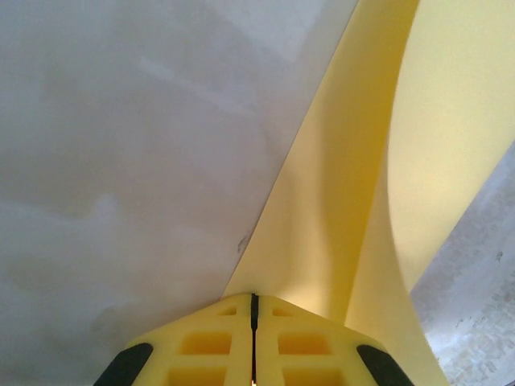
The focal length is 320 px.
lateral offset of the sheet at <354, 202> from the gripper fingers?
0.030 meters right.
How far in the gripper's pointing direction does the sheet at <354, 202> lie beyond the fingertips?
About 0.016 meters along the axis.
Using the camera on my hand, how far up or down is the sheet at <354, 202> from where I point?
0.028 meters up relative to the gripper axis.
